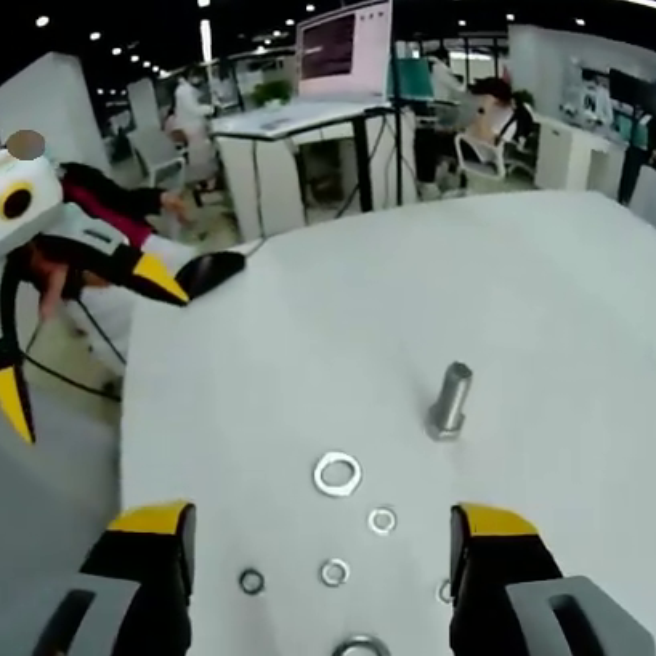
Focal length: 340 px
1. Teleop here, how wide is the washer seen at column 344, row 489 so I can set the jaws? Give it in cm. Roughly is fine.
3 centimeters
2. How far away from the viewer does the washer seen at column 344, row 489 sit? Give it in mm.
228 millimeters
